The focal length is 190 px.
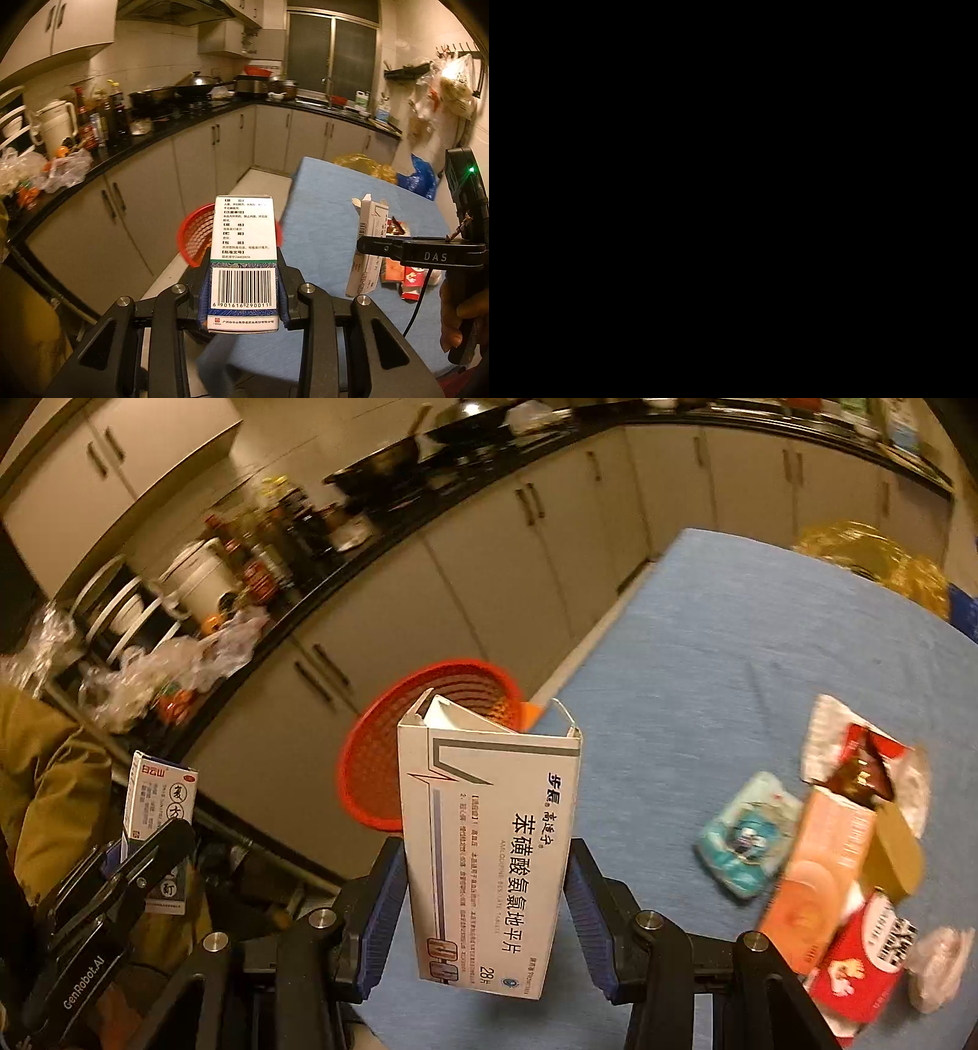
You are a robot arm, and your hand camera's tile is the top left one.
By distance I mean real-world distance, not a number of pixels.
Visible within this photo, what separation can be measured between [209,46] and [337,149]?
1.559 meters

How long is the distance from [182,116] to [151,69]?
60.3 cm

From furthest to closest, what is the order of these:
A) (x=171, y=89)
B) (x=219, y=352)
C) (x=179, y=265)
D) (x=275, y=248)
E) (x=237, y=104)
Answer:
(x=237, y=104) > (x=179, y=265) > (x=171, y=89) > (x=219, y=352) > (x=275, y=248)

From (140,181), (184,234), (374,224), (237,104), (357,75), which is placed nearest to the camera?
(374,224)

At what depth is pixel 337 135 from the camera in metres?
1.504

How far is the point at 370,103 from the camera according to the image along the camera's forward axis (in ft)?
5.150

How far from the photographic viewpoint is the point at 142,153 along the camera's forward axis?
681mm

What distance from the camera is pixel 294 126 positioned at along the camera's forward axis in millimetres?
1638

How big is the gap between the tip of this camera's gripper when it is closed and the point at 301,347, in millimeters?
202

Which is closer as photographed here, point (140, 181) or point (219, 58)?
point (140, 181)

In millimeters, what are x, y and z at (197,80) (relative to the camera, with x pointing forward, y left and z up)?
(1148, 338, 913)

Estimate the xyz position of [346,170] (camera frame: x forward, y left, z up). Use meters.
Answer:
(0.645, -0.405, 0.130)

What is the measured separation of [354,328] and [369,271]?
15.8 centimetres

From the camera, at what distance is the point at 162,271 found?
1.050 m

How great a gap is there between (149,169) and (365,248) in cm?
82.1

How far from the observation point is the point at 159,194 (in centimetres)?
85.9

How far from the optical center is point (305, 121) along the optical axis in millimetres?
1564

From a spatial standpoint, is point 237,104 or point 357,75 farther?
point 357,75

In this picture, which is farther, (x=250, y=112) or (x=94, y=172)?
(x=250, y=112)

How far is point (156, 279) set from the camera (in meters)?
0.994

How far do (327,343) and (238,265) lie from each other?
57 millimetres

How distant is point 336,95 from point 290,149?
0.966m

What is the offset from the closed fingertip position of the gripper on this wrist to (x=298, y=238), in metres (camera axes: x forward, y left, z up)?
(0.241, -0.113, -0.037)

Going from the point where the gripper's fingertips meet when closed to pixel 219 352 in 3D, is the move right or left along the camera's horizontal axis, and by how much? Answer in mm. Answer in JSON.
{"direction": "left", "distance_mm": 33}

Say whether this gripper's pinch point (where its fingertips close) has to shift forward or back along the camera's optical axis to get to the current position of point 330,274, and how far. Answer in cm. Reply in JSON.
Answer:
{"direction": "forward", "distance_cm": 17.1}

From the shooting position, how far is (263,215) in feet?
0.348

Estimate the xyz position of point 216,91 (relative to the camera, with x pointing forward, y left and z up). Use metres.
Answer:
(1.486, 0.246, 1.024)
